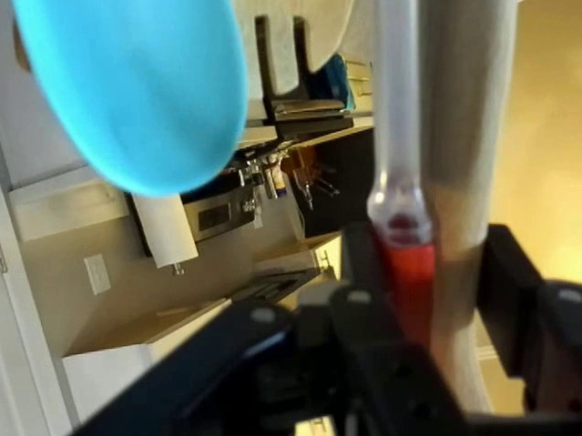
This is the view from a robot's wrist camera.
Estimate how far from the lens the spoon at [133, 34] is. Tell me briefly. 0.15 m, roughly.
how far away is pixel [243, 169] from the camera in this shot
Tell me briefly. Approximately 3.03 m.
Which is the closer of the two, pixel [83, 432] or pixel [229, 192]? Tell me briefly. Should be pixel [83, 432].
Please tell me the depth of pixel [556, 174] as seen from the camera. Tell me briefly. Its depth is about 3.92 m.
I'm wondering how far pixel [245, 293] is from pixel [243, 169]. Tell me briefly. It's about 0.56 m.
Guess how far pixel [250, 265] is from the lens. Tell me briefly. Close to 3.23 m.
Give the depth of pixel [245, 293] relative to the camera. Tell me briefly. Pixel [245, 293] sits about 2.93 m away.
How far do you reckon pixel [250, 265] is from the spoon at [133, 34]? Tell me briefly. That's roughly 3.10 m.
